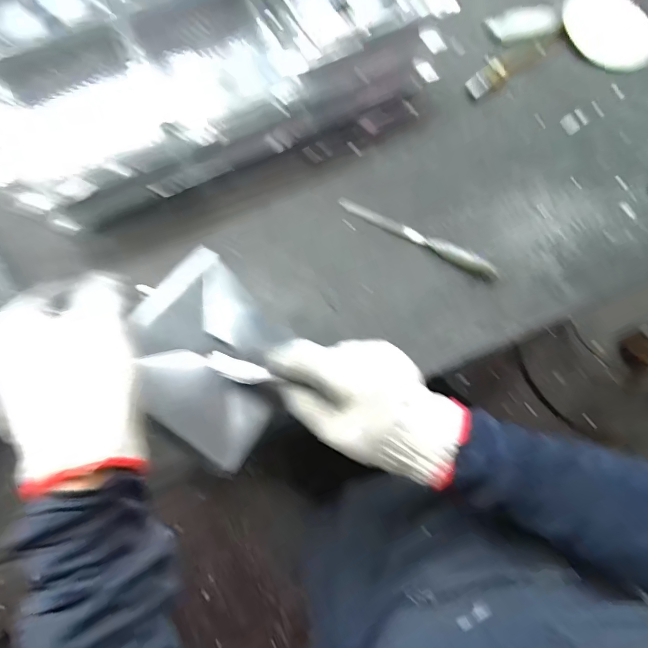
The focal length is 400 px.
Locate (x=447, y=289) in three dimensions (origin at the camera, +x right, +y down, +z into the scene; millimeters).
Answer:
(126, -36, 401)

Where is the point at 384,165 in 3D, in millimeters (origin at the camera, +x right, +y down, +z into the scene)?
(71, -184, 454)

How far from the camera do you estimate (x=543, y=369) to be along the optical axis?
3.676ft

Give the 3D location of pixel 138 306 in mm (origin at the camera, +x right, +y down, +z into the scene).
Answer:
(-133, -13, 287)

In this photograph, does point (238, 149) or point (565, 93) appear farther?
point (565, 93)

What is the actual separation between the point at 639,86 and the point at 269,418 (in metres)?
0.601

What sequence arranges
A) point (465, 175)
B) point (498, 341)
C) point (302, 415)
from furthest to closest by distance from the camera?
point (465, 175) > point (498, 341) > point (302, 415)

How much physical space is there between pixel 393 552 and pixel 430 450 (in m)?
0.169

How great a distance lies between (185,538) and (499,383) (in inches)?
36.29

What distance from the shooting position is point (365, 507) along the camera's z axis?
1.388 feet

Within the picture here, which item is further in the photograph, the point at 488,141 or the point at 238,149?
the point at 488,141

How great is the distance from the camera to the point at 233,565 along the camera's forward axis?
1.005 metres

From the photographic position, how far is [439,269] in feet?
1.325

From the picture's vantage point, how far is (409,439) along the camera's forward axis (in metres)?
0.294

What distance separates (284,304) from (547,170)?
1.078 ft

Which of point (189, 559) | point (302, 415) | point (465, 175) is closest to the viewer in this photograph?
point (302, 415)

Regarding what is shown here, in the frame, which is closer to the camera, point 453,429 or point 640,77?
point 453,429

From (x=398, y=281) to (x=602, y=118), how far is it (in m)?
0.330

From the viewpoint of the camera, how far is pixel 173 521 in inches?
40.16

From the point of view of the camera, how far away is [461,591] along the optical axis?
1.050 feet

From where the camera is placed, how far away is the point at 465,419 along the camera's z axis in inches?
12.76

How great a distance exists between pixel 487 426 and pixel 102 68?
19.94 inches

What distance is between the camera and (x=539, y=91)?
1.503 ft
